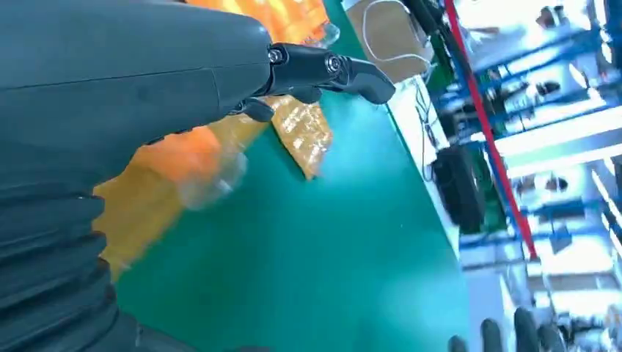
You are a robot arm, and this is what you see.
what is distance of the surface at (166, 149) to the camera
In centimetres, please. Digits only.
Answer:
28.4
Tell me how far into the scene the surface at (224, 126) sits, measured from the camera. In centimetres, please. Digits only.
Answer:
35.1
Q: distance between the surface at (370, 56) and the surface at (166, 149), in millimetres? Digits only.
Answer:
622
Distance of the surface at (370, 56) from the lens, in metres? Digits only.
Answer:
0.775
